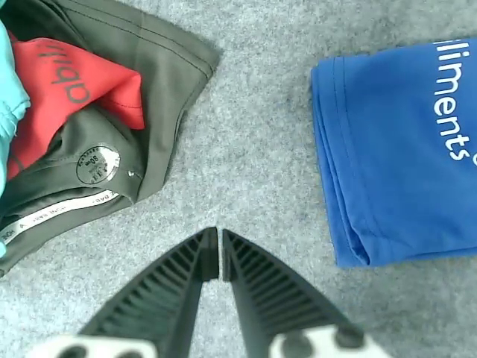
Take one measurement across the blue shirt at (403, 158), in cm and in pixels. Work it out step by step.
Real size ≈ 13.8 cm
Endpoints: (391, 49), (414, 259)
Apparent size = √((414 - 391)² + (259 - 49)²) = 211 px
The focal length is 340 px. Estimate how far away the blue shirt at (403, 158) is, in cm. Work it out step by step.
Distance = focal length · real size / apparent size = 340 · 13.8 / 211 = 22.2 cm
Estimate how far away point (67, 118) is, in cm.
19.7
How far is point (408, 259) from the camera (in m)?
0.227
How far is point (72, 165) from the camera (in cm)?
22.4
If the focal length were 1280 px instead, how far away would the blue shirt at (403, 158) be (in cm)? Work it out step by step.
Distance = focal length · real size / apparent size = 1280 · 13.8 / 211 = 83.7 cm
